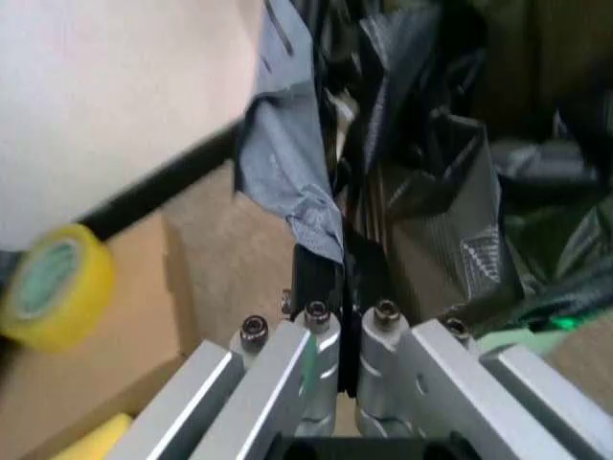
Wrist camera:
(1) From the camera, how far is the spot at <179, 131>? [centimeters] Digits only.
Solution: 49.4
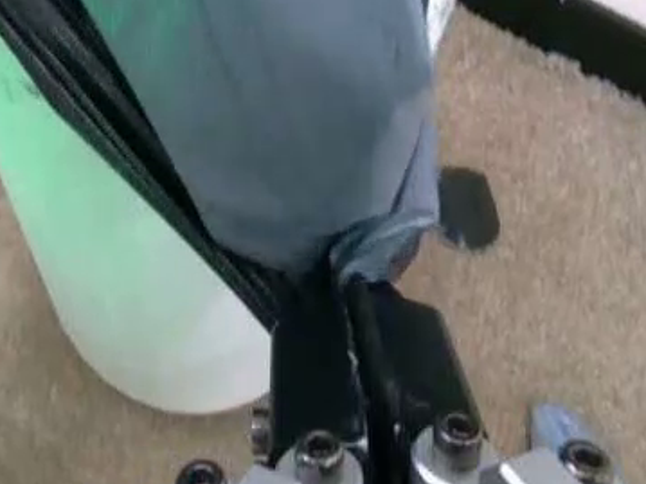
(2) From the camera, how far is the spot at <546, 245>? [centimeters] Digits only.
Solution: 47.8
